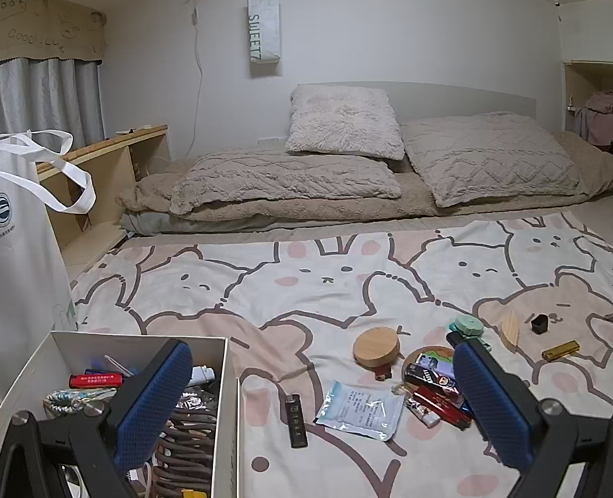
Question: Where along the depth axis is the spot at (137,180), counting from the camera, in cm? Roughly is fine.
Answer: 118 cm

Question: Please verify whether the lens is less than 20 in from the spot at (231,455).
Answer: Yep

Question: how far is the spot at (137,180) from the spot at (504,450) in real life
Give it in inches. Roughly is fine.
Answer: 56 in

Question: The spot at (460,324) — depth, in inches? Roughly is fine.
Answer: 17 in

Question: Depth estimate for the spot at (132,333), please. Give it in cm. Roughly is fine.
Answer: 48 cm

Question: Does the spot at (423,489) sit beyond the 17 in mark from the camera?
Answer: Nope

